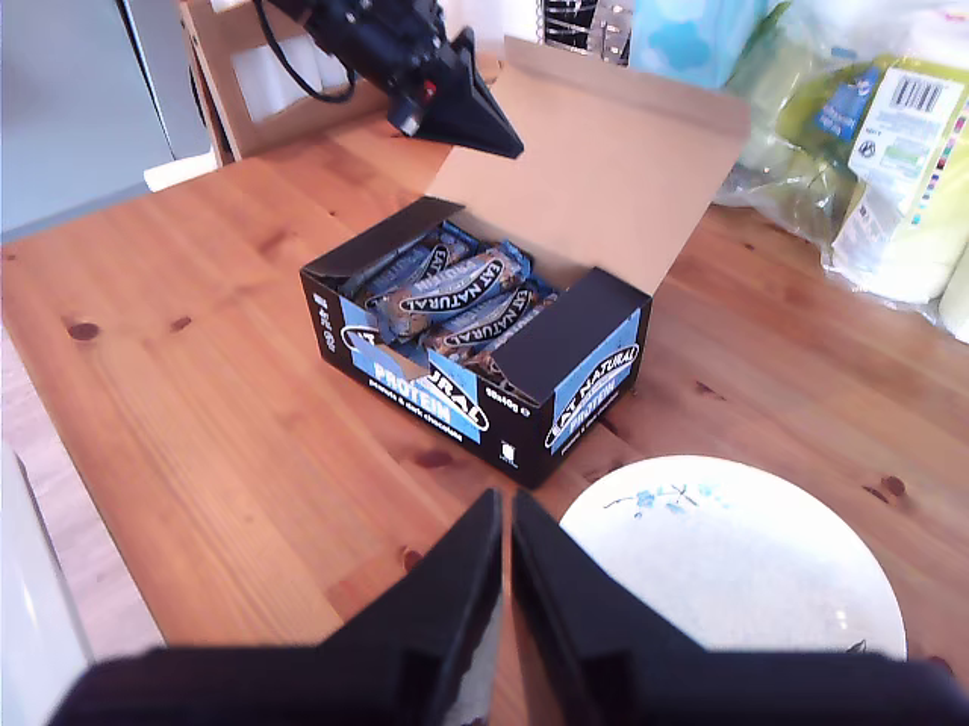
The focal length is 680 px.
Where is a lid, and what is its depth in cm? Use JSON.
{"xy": [630, 152], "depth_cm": 54.0}
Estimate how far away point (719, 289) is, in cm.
64.7
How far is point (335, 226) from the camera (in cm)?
74.5
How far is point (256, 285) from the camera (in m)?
0.672
